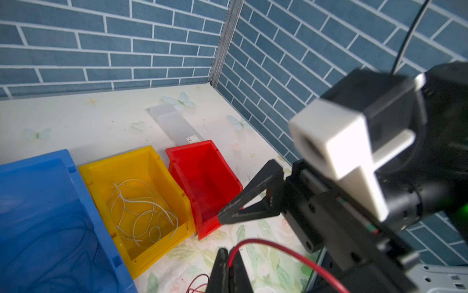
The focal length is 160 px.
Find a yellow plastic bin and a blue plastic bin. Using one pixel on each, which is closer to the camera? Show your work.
Yellow plastic bin: at (140, 164), depth: about 33.2 cm
Blue plastic bin: at (59, 253), depth: about 24.6 cm
Comparison: 24.6 < 33.2
Closer: blue plastic bin
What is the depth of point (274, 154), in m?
0.607
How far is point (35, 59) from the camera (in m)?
0.368
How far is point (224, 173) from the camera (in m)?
0.380
